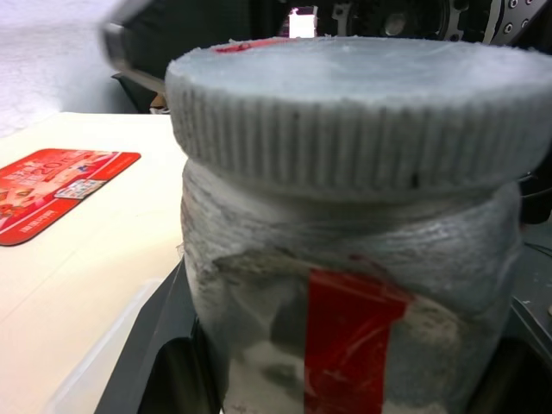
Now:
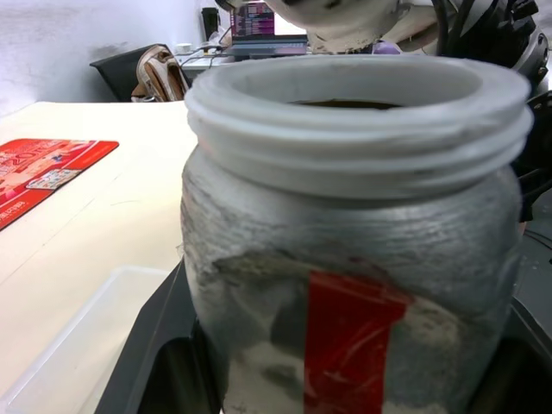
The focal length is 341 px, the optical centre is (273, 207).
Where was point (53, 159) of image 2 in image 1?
[78, 169]
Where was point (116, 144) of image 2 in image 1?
[138, 155]
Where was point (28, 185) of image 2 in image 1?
[56, 195]
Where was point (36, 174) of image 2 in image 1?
[63, 184]
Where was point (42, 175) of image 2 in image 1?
[69, 185]
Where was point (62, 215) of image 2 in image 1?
[89, 224]
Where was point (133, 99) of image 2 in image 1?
[151, 110]
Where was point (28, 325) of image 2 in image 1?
[61, 330]
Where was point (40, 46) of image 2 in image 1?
[66, 59]
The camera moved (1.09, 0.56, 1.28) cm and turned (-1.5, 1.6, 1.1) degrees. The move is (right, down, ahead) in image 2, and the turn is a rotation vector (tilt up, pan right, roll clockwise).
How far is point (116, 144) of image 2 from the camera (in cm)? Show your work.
Match in image 1: (138, 155)
Lens distortion: small
Corrected for the turn = (138, 155) rotated by (1.5, -1.6, -1.1) degrees = (125, 148)
Disparity in x = 125 - 116 = 9 px, too small to triangulate
Depth ≈ 57.9 cm
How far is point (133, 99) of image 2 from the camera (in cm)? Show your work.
Match in image 1: (151, 110)
Lens distortion: small
Corrected for the turn = (151, 110) rotated by (1.5, -1.6, -1.1) degrees = (137, 102)
Disparity in x = 137 - 133 = 4 px, too small to triangulate
Depth ≈ 106.0 cm
